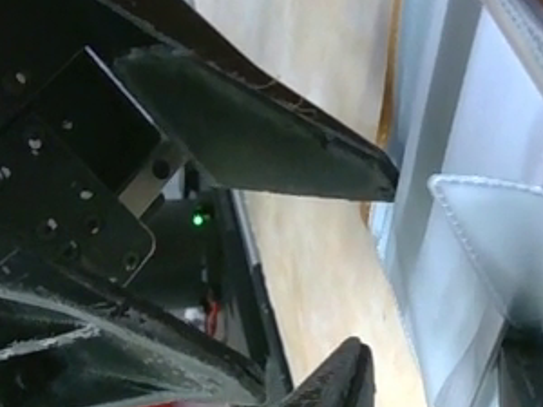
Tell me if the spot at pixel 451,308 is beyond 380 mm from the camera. No
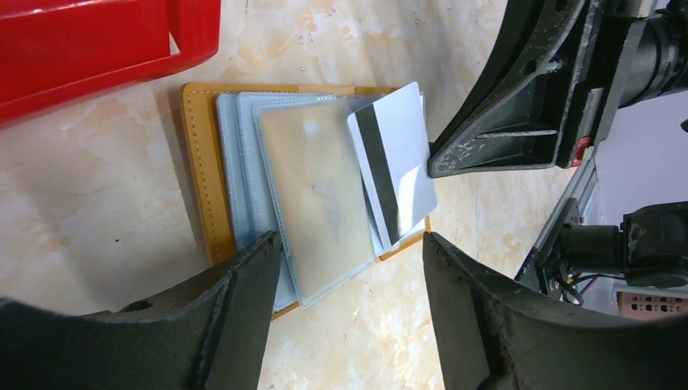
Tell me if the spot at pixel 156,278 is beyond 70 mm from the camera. Yes
